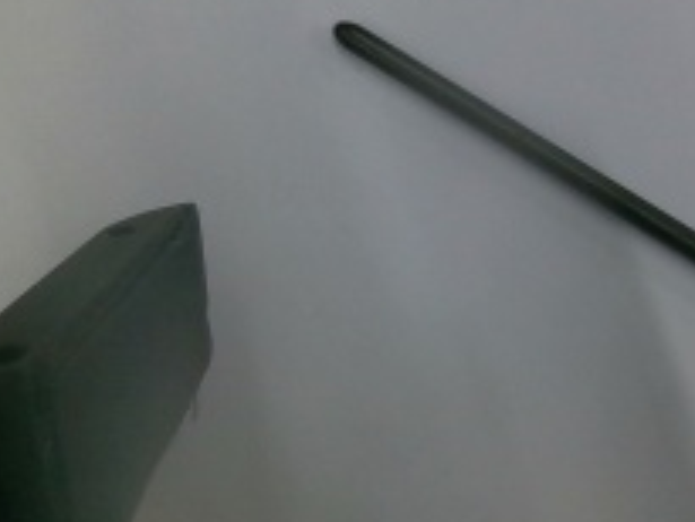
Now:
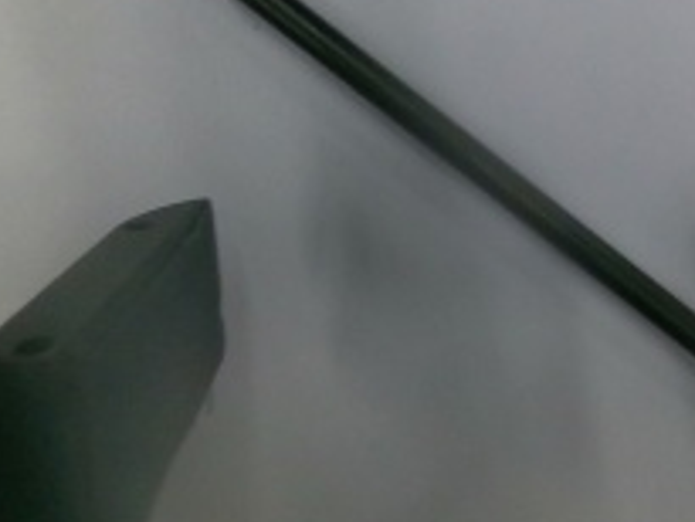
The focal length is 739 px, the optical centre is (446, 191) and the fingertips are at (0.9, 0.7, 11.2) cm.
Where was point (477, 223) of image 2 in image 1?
[537, 198]
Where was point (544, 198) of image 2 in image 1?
[598, 174]
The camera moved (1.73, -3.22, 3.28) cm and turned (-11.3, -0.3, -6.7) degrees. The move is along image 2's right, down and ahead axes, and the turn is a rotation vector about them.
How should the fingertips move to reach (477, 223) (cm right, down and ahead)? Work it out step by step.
Same point in image 1: (537, 198)
Lens distortion: small
With the camera's turn undone = (537, 198) rotated by (11.3, 0.3, 6.7) degrees = (550, 62)
Shift in y = 62 − 223 = -161 px
Pixels from centre = 62 − 191 = -129 px
Depth = (focal length × move down − pixels from centre × move ahead) / shift = (739 × (-3.22) − (-129) × 3.28) / (-161) = (-2379.58 − (-423.12)) / (-161) = -1956.46 / (-161) = 12.2 cm
Right of the camera = (x − centre x) × depth / focal length = (477 − 446) × 12.2 / 739 = 0.5 cm
Down from the camera = (y − centre y) × depth / focal length = (223 − 191) × 12.2 / 739 = 0.5 cm
Offset = (right, down, depth) − fingertips = (0.5, 0.5, 12.2) − (0.9, 0.7, 11.2) = (-0.4, -0.2, 1.0) cm
If I closed now, would that point be between the fingertips? maybe
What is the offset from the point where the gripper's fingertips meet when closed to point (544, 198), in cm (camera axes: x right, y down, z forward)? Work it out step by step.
Same point in image 1: (598, 174)
Lens distortion: small
With the camera's turn undone = (598, 174) rotated by (11.3, 0.3, 6.7) degrees = (615, 45)
Shift in y = 45 − 198 = -153 px
Pixels from centre = 45 − 191 = -146 px
Depth = (focal length × move down − pixels from centre × move ahead) / shift = (739 × (-3.22) − (-146) × 3.28) / (-153) = (-2379.58 − (-478.88)) / (-153) = -1900.7 / (-153) = 12.4 cm
Right of the camera = (x − centre x) × depth / focal length = (544 − 446) × 12.4 / 739 = 1.6 cm
Down from the camera = (y − centre y) × depth / focal length = (198 − 191) × 12.4 / 739 = 0.1 cm
Offset = (right, down, depth) − fingertips = (1.6, 0.1, 12.4) − (0.9, 0.7, 11.2) = (0.7, -0.6, 1.2) cm
If I closed now, would that point be between the fingertips? maybe
